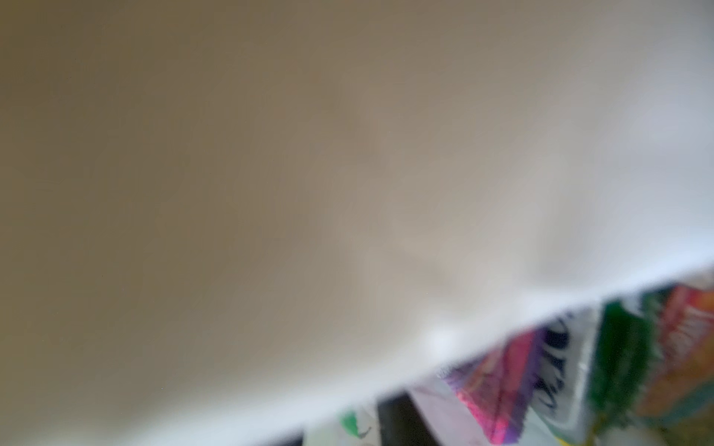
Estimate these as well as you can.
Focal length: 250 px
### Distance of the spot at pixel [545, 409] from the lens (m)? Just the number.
0.115

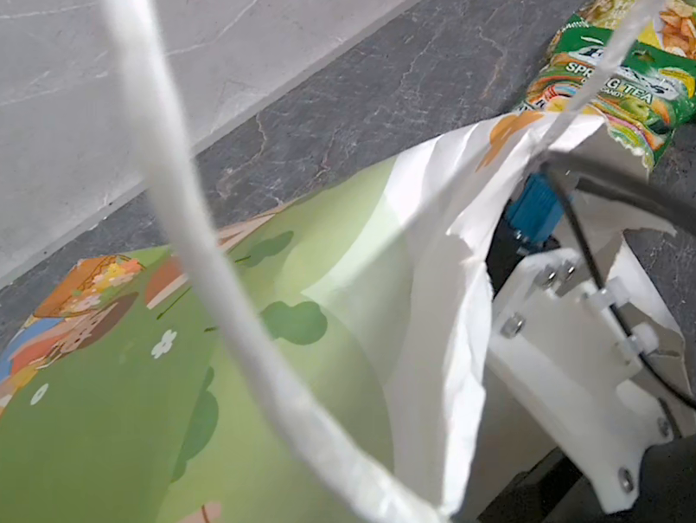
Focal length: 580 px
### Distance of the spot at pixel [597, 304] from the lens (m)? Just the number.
0.161

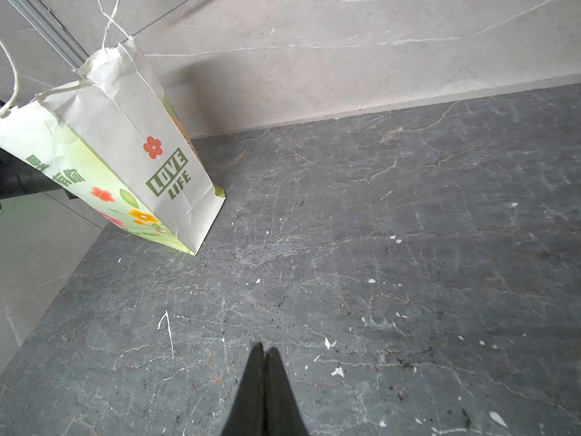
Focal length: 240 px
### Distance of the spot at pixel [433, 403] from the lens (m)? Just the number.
0.203

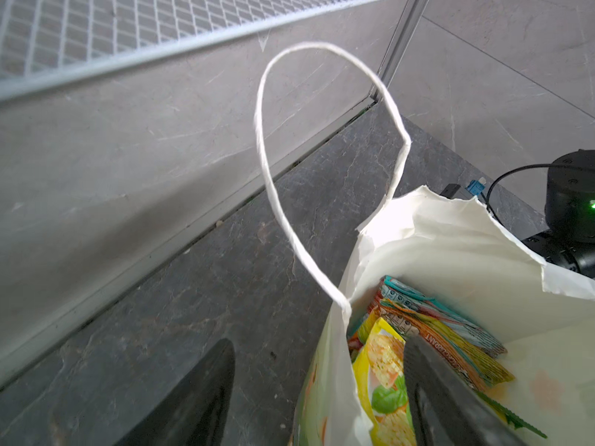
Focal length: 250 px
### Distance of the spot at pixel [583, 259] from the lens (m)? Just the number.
0.223

